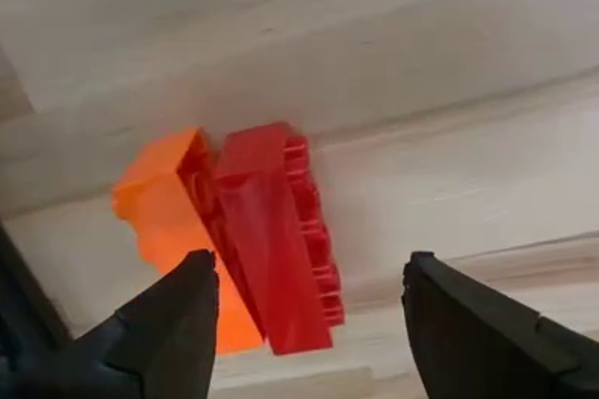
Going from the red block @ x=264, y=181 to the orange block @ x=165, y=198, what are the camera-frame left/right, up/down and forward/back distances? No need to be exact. Left by 3 cm / down by 0 cm / forward by 1 cm.
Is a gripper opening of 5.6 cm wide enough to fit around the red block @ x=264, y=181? Yes.
